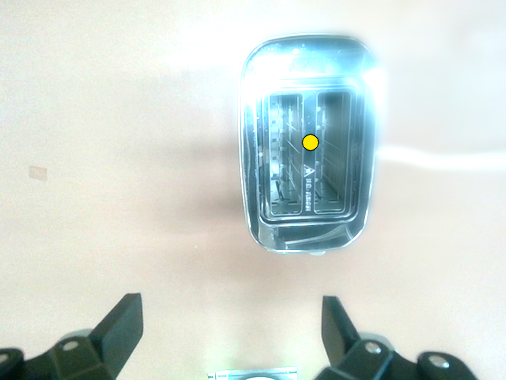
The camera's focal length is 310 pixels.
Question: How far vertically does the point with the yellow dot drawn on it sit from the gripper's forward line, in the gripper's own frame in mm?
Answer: 92 millimeters up

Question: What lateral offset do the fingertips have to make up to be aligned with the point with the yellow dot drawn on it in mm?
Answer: 75 millimeters right

